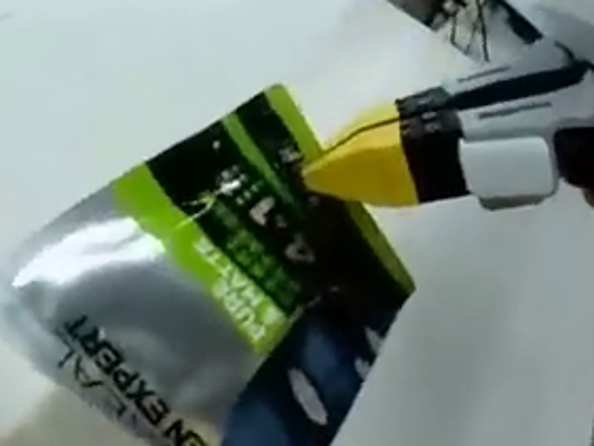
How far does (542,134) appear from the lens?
0.13 meters

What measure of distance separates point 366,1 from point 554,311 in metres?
0.44

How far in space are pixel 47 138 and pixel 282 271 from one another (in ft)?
0.52

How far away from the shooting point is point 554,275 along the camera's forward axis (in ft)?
1.13

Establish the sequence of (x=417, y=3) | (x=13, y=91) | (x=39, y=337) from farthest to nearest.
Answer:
1. (x=417, y=3)
2. (x=13, y=91)
3. (x=39, y=337)

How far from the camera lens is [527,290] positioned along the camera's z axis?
31.2cm

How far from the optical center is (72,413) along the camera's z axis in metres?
0.15

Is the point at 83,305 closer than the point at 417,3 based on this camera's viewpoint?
Yes

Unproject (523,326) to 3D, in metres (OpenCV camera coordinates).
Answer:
(0.166, 0.067, 0.287)

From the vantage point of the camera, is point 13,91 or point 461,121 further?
point 13,91

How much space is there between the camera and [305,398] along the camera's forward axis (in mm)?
162

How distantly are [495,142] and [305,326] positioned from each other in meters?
0.10

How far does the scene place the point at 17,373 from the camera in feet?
0.49

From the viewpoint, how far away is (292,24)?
409 mm

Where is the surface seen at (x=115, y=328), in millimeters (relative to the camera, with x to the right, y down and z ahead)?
(-50, 29, 113)

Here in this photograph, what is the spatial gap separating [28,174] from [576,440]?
395mm

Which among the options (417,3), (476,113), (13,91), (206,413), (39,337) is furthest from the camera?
(417,3)

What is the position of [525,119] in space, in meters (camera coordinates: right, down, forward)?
(0.076, -0.035, 0.132)

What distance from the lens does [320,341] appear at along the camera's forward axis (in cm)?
17.3

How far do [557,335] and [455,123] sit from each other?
0.25m

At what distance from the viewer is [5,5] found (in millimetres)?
286

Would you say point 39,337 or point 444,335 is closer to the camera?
point 39,337

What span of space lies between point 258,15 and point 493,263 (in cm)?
29.8
